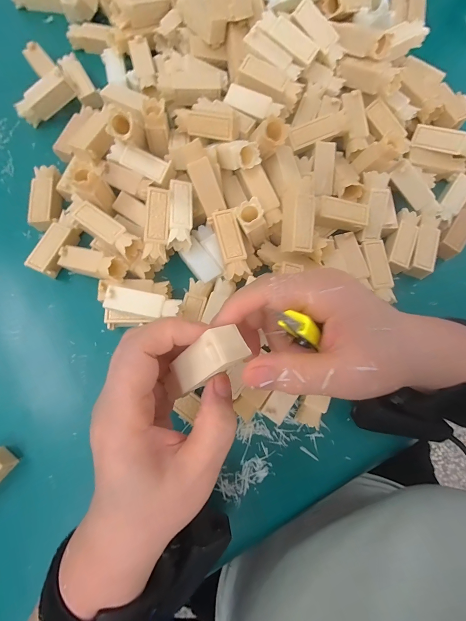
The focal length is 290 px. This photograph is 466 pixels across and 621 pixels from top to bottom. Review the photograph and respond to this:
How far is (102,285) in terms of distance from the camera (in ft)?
0.837

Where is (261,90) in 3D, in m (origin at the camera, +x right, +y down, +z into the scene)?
(0.027, -0.211, 0.278)

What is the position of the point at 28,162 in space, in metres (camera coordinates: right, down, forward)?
(-0.219, -0.158, 0.311)

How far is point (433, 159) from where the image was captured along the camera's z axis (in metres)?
0.299

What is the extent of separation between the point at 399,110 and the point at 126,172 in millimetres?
276

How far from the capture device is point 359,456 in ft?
0.816

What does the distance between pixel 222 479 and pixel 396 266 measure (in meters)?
0.245

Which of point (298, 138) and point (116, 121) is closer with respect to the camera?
point (116, 121)

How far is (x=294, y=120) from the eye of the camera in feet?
0.956

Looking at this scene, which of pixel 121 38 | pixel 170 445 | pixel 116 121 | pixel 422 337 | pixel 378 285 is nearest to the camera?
pixel 170 445

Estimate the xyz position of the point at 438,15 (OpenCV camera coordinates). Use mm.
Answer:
(298, -427, 422)

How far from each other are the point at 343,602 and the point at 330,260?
0.244 m

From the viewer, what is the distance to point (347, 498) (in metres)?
0.325

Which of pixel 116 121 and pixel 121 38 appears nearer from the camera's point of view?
pixel 116 121

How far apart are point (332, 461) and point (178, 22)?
0.455 m

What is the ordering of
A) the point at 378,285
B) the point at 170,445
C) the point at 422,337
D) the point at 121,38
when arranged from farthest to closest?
the point at 121,38
the point at 378,285
the point at 422,337
the point at 170,445

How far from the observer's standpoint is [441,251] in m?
0.286

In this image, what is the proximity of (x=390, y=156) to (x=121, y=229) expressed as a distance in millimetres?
245

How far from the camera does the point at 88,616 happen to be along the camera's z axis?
140 millimetres

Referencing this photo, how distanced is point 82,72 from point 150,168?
16.1 centimetres

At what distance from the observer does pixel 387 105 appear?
0.291 meters

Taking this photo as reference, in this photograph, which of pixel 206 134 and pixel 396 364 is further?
pixel 206 134

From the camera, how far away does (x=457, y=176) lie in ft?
0.990
